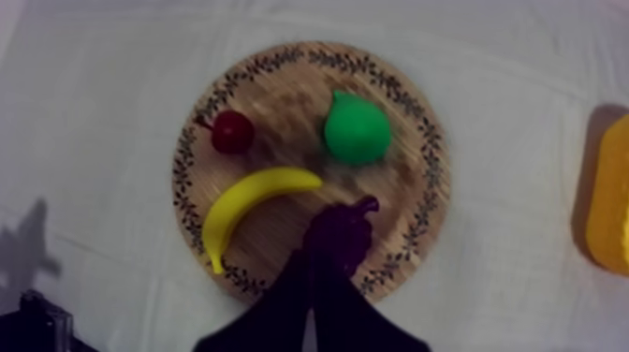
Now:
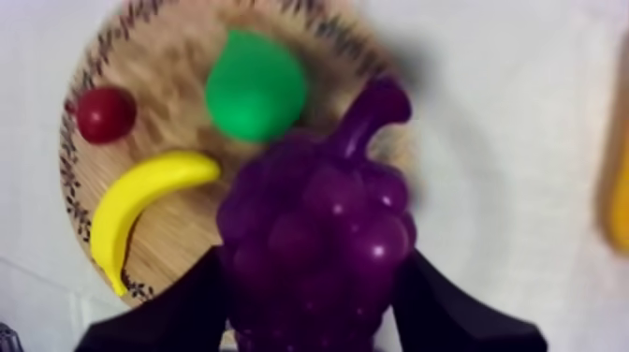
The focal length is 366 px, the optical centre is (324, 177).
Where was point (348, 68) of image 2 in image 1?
[413, 124]
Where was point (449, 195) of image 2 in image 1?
[469, 212]
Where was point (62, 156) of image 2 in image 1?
[177, 159]
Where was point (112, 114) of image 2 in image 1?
[241, 131]
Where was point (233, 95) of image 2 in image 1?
[350, 131]
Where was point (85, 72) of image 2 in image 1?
[211, 99]
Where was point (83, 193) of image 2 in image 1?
[193, 190]
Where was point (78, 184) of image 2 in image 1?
[189, 183]
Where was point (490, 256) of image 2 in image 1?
[495, 257]
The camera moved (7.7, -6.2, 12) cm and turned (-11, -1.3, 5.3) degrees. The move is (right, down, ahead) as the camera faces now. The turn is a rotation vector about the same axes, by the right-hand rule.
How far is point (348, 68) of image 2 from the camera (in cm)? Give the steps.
Match in image 1: (413, 124)
Lens distortion: small
With the camera's turn undone = (413, 124) rotated by (11, 1.3, -5.3) degrees = (418, 40)
Disparity in x = 418 − 348 = 70 px
Pixels from centre = 418 − 324 = 94 px
Depth = (focal length × move right − pixels from centre × move ahead) ÷ disparity = (366 × 7.7 − 94 × 12) ÷ 70 = (2818.2 − 1128) ÷ 70 = 1690.2 ÷ 70 = 24.1 cm
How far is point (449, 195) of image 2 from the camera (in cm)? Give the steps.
Match in image 1: (469, 212)
Lens distortion: too large to triangulate
Depth by eye ≈ 25.2 cm
